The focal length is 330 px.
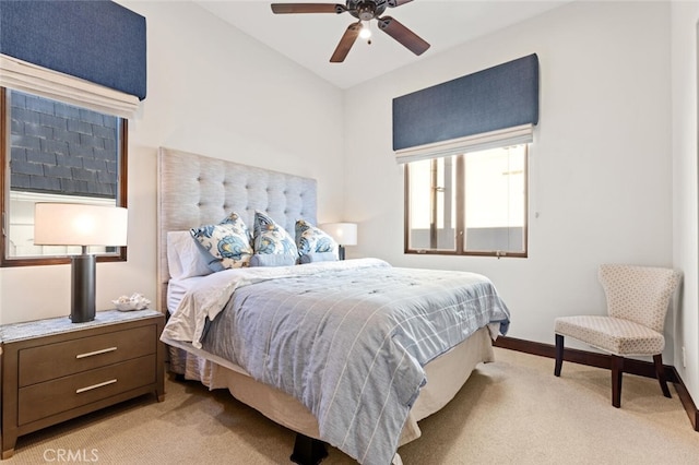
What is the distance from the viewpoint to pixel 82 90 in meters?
2.19

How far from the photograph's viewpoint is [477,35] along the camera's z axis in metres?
3.37

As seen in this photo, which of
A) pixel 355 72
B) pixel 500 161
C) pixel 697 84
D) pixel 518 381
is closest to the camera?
pixel 697 84

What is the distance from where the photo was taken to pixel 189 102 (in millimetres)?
2846

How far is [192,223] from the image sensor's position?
8.98 feet

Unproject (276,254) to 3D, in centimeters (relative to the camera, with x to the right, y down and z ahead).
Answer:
(-58, 18, 265)

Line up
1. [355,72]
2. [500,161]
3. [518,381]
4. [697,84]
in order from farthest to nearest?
[355,72], [500,161], [518,381], [697,84]

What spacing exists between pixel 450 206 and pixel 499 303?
1531mm

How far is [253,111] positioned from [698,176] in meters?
3.43

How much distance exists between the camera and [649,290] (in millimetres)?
2371

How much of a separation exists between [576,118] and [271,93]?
2.95 meters

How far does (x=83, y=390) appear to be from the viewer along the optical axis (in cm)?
180

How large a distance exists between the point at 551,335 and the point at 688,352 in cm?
100

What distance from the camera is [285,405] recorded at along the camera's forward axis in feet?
5.18

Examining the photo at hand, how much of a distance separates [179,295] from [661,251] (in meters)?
3.59

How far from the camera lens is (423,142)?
12.3 feet

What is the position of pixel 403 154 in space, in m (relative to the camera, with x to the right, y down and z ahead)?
(0.64, -0.93, 3.94)

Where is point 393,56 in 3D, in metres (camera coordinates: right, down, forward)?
(0.50, -1.99, 3.72)

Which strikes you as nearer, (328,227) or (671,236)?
(671,236)

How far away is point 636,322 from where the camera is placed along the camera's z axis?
7.89 feet

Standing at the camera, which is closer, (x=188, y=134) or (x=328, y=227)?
(x=188, y=134)

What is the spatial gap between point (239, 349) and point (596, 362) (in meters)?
2.81

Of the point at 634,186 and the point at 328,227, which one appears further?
the point at 328,227
